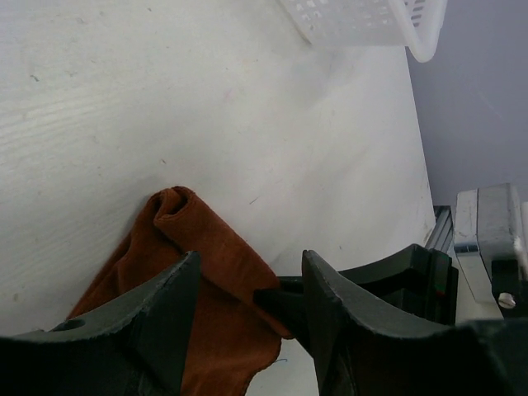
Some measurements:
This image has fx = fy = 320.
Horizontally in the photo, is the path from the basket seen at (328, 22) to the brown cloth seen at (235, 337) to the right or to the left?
Left.
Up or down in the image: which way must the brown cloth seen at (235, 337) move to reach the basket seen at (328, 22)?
Up.
